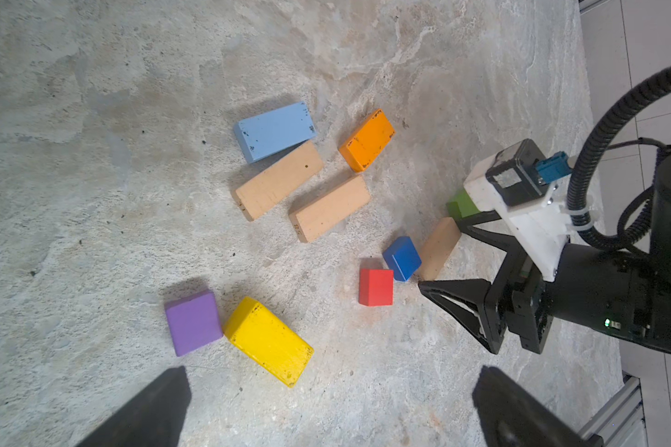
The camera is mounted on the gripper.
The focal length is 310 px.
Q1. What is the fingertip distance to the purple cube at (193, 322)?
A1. Approximately 13.8 centimeters

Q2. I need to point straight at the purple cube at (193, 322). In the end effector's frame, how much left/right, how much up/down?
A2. Left by 8.7 centimeters, down by 6.3 centimeters

